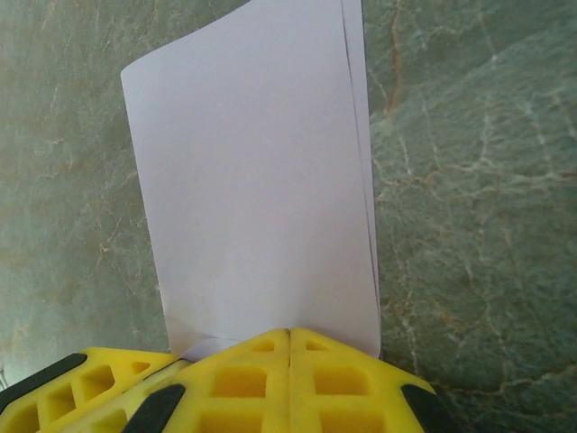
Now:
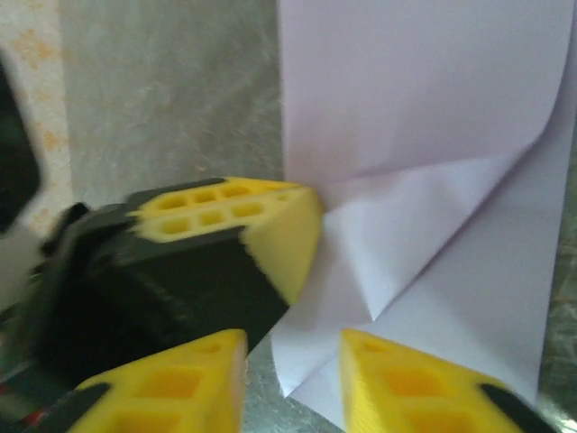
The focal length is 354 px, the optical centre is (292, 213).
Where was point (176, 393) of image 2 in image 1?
on the gripper
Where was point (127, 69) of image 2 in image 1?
[35, 112]
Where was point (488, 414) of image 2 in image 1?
on the gripper
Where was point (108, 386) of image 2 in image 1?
on the gripper
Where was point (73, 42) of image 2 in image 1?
out of view
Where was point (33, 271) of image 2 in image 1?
out of view
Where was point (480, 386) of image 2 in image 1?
on the gripper
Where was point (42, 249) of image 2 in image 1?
out of view
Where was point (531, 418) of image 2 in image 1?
on the gripper
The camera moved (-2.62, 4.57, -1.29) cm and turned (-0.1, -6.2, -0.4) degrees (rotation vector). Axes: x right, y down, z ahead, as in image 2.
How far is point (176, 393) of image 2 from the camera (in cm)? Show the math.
In image 1: it moves with the camera, so can't triangulate
Depth by eye ≈ 7.3 cm
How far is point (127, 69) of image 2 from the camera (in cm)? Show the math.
In image 1: (35, 112)
Lens distortion: small
Without the rotation = (35, 112) rotated by (0.1, 6.2, 0.4) degrees = (90, 117)
Disparity in y = 117 - 69 = 48 px
Pixels from centre = 117 - 213 = -96 px
Depth = (focal length × move down - pixels from centre × move ahead) / disparity = (354 × 4.57 - (-96) × (-1.29)) / 48 = (1617.78 - 123.84) / 48 = 1493.94 / 48 = 31.1 cm
